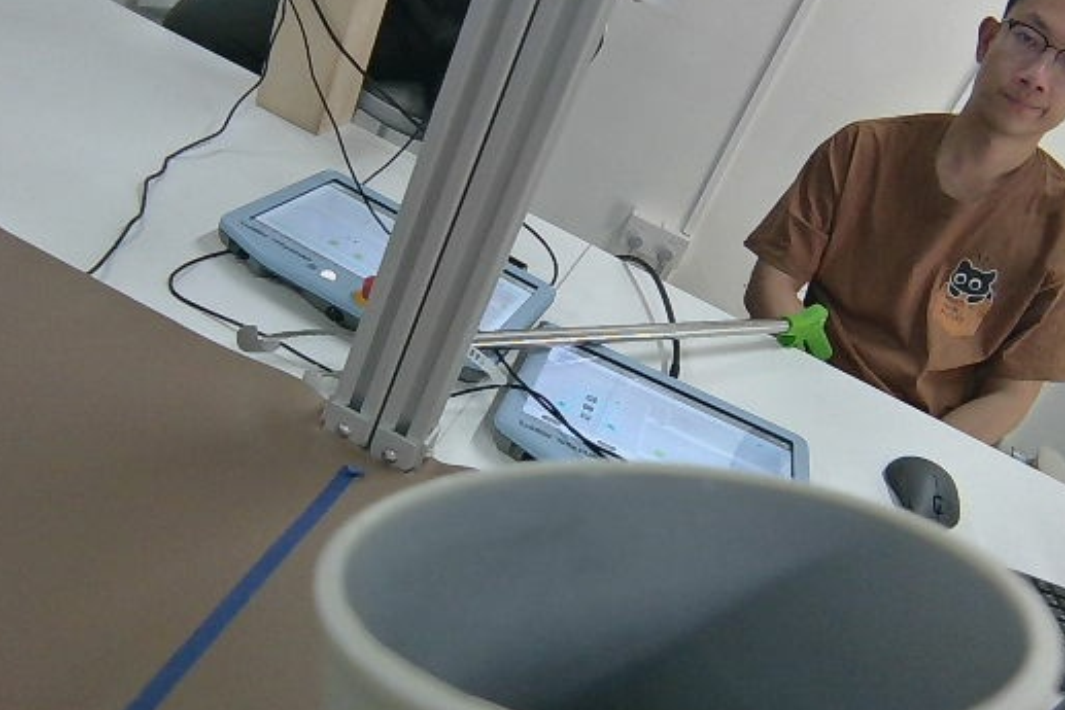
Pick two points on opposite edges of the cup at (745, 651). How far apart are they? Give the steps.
Real span ≈ 8.2 cm
Opposite edges: (328, 651), (1059, 651)
Apparent span = 1059 − 328 = 731 px
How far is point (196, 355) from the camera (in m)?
0.61
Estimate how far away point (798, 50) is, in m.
2.25
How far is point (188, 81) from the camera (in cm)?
120.1
